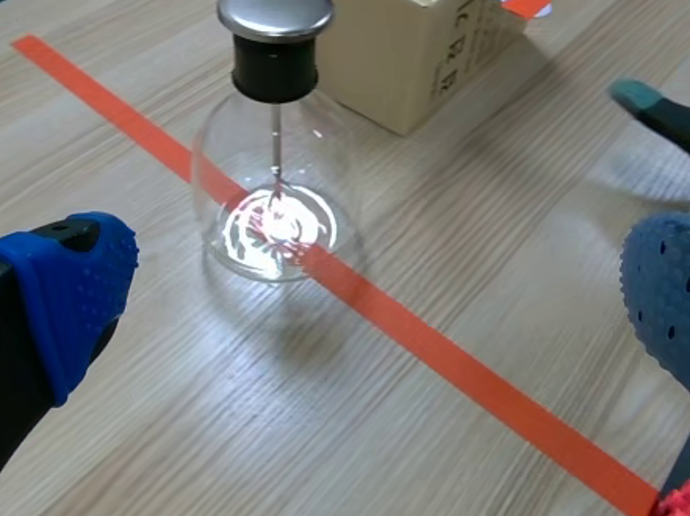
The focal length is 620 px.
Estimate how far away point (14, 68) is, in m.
0.47
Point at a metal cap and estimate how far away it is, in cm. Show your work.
Position in the image: (266, 7)
Edge pixels: (218, 9), (332, 9)
Size in pixels = 332 - 218 = 114 px
Actual size ≈ 4.7 cm
Distance from the camera = focal length · actual size / size in pixels = 620 · 4.7 / 114 = 25.6 cm
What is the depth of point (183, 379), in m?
0.31
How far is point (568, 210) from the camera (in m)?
0.39
